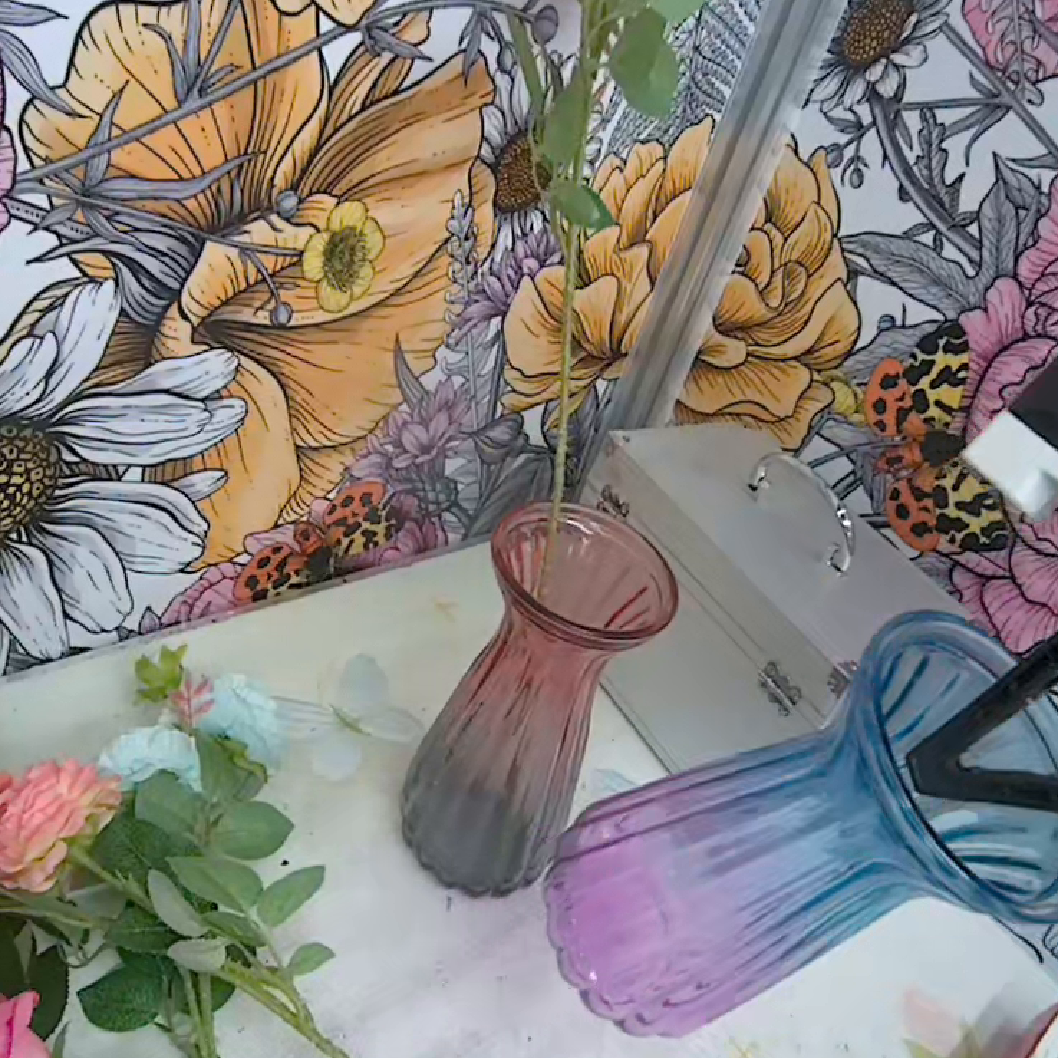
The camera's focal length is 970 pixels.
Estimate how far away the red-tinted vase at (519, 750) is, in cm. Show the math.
Physical size: about 22.5 cm
Opposite edges: (469, 892), (604, 515)
Size in the image = sqrt((604 - 469)^2 + (892 - 515)^2) = 400 px
Distance from the camera = focal length * physical size / size in the image = 970 * 22.5 / 400 = 54.6 cm
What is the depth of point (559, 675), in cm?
49.2
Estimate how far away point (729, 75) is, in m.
0.724
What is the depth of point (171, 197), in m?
0.512
